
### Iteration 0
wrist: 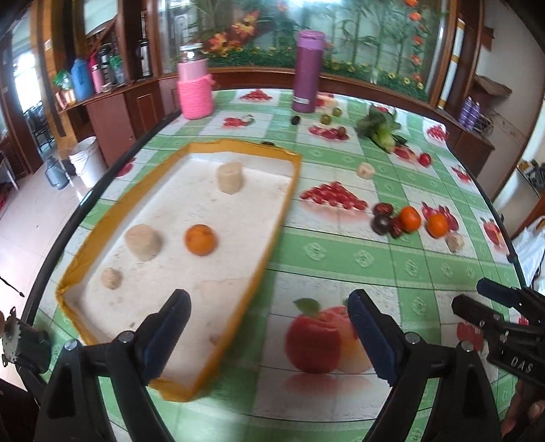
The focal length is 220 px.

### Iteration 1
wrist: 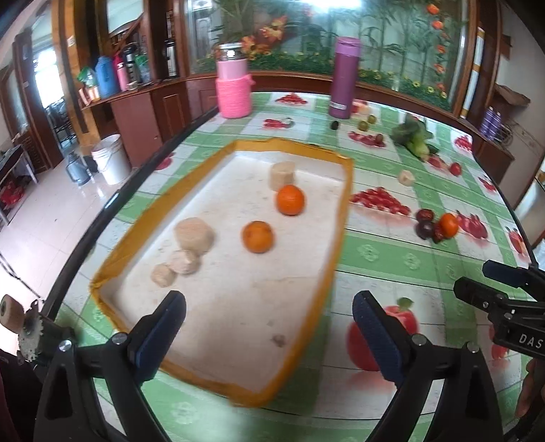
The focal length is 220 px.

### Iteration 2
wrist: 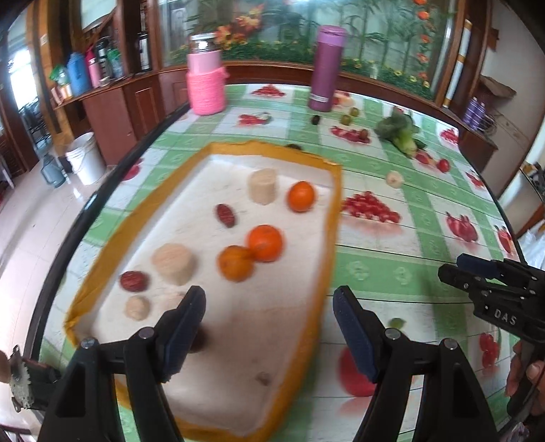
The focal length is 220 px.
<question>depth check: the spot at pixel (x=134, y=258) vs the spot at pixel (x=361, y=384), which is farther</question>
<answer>the spot at pixel (x=134, y=258)</answer>
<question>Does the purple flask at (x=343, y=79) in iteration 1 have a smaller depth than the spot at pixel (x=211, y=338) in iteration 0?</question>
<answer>no</answer>
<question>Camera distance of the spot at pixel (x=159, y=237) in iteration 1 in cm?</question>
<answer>around 23.1 cm</answer>
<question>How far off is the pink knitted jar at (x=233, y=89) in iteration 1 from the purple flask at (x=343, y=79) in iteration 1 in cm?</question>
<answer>around 25.9 cm</answer>
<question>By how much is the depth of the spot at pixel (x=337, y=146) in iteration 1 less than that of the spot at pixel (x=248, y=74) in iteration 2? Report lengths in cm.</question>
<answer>65.5 cm</answer>
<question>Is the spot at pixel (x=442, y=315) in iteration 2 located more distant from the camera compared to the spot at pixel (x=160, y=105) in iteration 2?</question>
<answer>no</answer>
